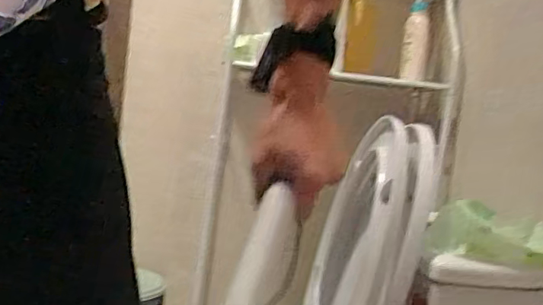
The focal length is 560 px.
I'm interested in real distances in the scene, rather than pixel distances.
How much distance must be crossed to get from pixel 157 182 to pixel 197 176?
0.102 m

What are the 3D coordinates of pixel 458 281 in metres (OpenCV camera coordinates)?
(0.302, 0.208, 0.909)

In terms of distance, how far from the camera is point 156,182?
1309mm

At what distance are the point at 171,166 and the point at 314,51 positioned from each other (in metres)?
0.837

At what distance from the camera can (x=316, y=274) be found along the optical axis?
1.067 m

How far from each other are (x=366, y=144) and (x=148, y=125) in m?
0.598

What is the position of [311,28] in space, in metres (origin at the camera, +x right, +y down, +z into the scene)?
(0.038, -0.118, 0.531)

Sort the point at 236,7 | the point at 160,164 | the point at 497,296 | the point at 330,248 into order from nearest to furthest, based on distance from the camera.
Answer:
the point at 497,296
the point at 330,248
the point at 236,7
the point at 160,164

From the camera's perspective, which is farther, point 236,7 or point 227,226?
point 227,226

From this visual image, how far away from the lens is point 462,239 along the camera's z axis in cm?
75.0

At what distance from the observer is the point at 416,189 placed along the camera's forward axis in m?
0.816

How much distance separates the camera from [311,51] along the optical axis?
1.763ft

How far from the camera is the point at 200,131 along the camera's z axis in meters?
1.322

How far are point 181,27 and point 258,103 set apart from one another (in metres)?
0.273

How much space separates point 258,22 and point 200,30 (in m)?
0.151

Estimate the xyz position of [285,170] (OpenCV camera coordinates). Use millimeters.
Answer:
(13, 17, 526)

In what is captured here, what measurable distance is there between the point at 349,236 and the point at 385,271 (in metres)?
0.292

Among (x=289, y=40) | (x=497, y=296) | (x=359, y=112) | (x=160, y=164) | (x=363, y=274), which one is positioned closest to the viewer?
(x=289, y=40)

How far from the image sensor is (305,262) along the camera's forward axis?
1.160 m

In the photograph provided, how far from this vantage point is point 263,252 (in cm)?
48.5

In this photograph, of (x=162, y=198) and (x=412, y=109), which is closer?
(x=162, y=198)

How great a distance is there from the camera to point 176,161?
4.315 ft
